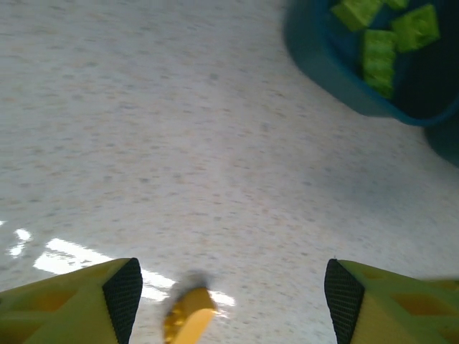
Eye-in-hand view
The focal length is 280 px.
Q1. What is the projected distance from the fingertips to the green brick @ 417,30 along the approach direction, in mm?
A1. around 234 mm

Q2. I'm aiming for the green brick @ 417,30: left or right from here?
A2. right

